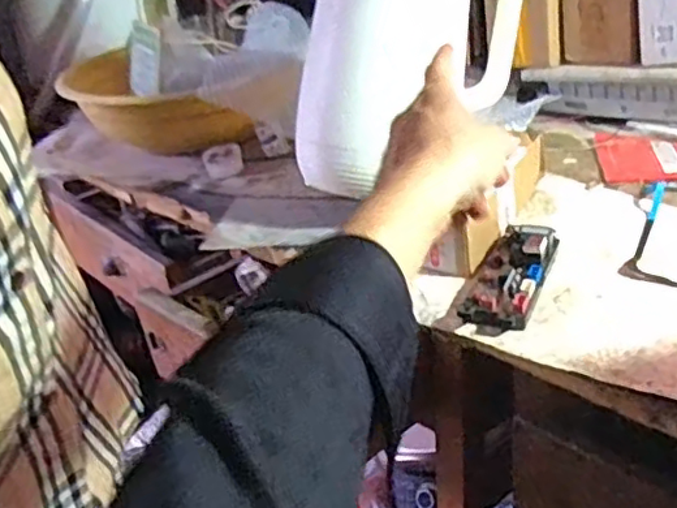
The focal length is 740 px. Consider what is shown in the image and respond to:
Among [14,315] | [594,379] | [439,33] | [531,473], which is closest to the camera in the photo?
[14,315]

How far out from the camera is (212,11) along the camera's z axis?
4.105ft

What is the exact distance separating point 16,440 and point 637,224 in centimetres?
55.9

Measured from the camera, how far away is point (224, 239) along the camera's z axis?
2.620ft

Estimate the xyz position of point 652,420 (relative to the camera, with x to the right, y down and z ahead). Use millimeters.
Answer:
(215, 114, 491)

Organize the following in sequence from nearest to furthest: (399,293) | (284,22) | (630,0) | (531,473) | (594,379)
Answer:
(399,293) → (594,379) → (531,473) → (630,0) → (284,22)

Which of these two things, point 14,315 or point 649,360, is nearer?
point 14,315

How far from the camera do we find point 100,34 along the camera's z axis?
47.75 inches

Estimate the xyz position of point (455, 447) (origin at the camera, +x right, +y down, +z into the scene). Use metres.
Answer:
(0.124, 0.206, 0.778)

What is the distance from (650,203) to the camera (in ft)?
2.375

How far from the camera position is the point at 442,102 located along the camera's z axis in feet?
1.437

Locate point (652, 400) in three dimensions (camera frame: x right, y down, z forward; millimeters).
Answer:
(216, 101, 494)

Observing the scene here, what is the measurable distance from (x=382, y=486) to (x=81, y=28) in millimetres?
868

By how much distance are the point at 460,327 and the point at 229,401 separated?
0.363m

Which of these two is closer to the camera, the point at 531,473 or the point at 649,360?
the point at 649,360

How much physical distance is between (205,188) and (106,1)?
0.467 metres

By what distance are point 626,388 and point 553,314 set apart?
4.11 inches

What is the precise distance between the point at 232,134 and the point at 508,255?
1.515ft

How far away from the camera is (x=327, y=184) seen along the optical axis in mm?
756

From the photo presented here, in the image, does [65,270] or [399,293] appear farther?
[65,270]

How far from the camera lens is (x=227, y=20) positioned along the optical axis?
46.74 inches

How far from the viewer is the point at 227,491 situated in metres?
0.239

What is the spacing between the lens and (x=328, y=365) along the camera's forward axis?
0.289 metres
